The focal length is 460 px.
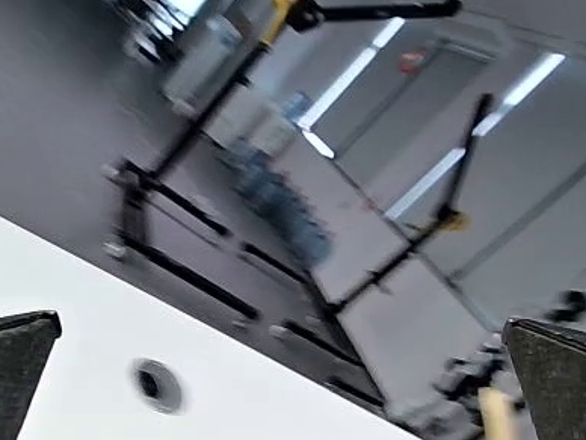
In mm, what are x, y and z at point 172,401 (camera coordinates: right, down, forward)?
(-104, 156, 378)

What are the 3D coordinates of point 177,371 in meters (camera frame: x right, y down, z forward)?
(-0.110, 0.143, 0.418)

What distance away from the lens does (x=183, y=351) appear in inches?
17.71

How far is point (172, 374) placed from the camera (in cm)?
40.8

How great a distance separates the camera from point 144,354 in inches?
15.76

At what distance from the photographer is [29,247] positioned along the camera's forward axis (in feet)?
1.317

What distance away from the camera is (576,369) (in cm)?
7.0

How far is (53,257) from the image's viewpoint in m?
0.415

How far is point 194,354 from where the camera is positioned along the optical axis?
459 mm

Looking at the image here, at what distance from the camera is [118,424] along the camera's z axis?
0.316 meters

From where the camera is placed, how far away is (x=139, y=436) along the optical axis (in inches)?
12.70
